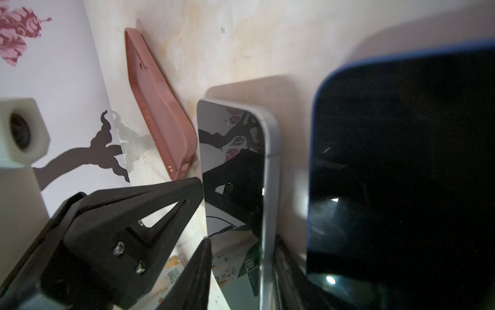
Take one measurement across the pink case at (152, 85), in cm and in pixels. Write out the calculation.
Actual size ≈ 15.0 cm
Edge pixels: (127, 28), (188, 167)
Apparent size = √((188 − 127)² + (167 − 28)²) = 152 px
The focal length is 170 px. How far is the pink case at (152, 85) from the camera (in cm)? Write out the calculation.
Distance from the camera = focal length × actual size / apparent size = 170 × 15.0 / 152 = 16.8 cm
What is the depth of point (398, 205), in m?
0.046
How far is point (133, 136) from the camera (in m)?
0.347
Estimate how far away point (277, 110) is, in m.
0.075
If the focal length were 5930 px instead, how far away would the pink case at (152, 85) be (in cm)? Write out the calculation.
Distance from the camera = focal length × actual size / apparent size = 5930 × 15.0 / 152 = 585.2 cm
